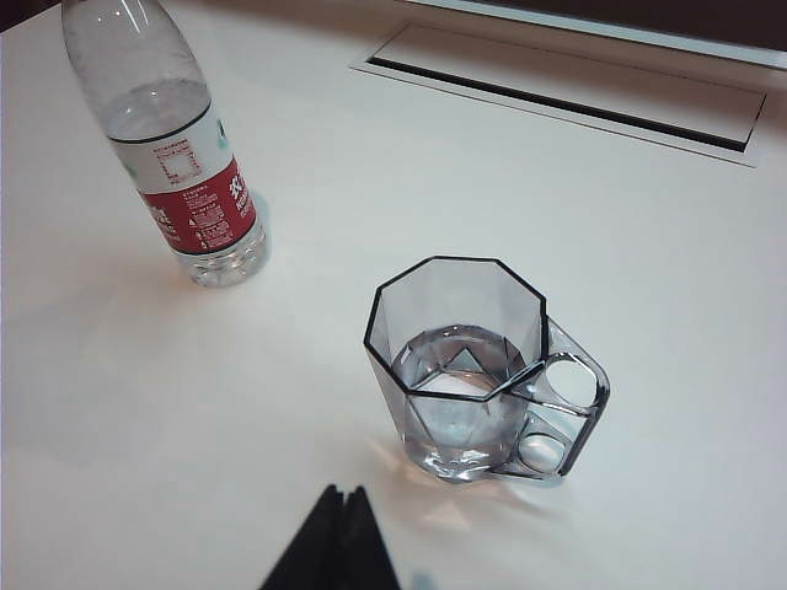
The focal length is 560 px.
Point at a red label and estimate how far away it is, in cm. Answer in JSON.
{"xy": [203, 218], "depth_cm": 35.7}
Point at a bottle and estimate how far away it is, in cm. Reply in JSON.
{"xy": [145, 92], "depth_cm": 29.7}
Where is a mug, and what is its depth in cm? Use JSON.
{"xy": [462, 341], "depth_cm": 30.2}
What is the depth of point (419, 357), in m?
0.305
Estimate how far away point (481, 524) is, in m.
0.283
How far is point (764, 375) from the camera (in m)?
0.322
